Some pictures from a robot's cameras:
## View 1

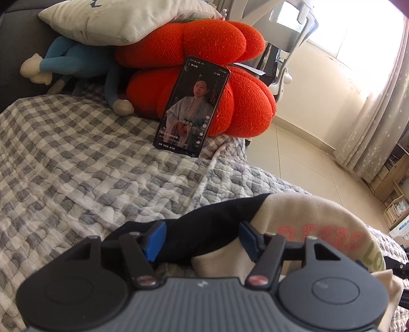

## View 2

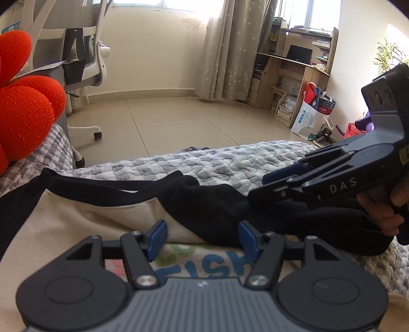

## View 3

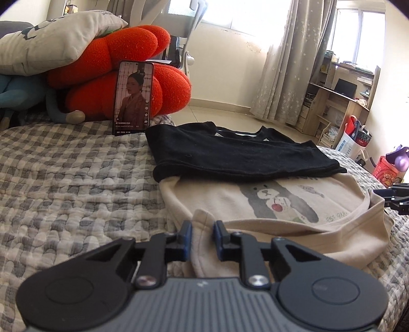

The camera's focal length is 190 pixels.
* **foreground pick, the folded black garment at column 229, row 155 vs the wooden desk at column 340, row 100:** The folded black garment
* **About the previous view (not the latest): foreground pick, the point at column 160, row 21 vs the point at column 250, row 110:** The point at column 160, row 21
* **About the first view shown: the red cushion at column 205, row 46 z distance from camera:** 27.7 cm
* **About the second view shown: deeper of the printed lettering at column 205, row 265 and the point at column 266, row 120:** The point at column 266, row 120
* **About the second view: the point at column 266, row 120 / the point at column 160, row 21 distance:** 154.4 cm
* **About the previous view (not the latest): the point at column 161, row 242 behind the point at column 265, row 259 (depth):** 4.9 cm
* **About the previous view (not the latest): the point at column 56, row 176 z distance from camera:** 17.3 cm
